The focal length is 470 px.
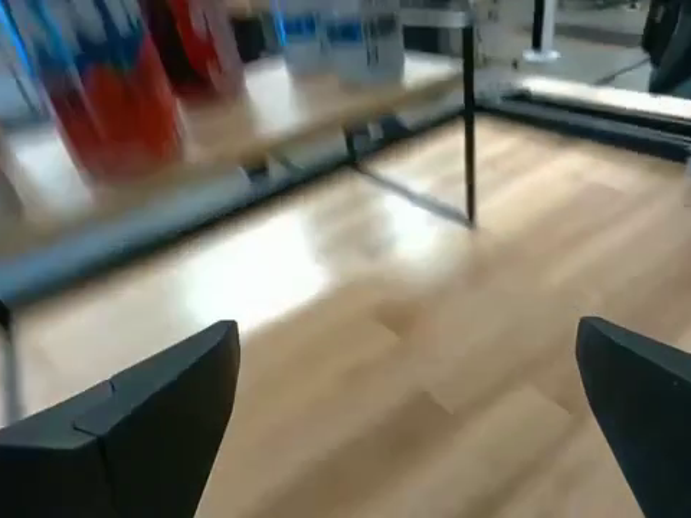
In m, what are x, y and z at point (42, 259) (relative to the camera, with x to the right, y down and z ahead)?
(-0.310, 0.001, 0.486)

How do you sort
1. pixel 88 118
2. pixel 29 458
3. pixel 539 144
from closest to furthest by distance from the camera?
1. pixel 29 458
2. pixel 88 118
3. pixel 539 144

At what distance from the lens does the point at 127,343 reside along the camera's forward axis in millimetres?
387

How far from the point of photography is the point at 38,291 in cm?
46.2

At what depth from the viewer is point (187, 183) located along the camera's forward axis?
0.931 ft

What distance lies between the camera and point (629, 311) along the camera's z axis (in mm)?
323

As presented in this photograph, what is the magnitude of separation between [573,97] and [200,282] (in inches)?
21.54

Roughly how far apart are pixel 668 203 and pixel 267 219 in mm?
401

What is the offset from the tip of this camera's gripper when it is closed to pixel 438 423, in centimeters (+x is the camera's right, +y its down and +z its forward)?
(4.1, 7.9, 16.8)

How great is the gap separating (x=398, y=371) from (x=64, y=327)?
303 mm

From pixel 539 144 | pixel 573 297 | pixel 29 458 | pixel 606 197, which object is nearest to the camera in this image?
pixel 29 458

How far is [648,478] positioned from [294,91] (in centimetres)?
35.7

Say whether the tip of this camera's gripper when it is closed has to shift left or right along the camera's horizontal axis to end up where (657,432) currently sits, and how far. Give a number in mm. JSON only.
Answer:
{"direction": "right", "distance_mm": 40}

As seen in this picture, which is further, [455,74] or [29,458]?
[455,74]

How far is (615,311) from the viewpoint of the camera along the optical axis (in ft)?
1.066

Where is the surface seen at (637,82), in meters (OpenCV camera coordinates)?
(1.952, -1.181, 3.026)

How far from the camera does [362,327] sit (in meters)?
0.357

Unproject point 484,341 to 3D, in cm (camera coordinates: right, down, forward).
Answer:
(9.8, 5.8, 32.4)

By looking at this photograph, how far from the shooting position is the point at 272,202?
21.75 inches

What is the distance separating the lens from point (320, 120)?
31.4 cm

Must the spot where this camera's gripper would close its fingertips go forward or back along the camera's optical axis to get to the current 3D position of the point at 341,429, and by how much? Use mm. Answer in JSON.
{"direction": "forward", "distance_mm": 177}

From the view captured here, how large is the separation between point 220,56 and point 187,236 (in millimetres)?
216

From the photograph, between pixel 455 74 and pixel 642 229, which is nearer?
pixel 455 74

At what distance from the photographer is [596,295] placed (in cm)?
34.2

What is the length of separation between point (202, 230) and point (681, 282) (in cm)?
45.3

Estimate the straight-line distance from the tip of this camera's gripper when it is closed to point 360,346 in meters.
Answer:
0.237

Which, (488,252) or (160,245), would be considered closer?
(488,252)
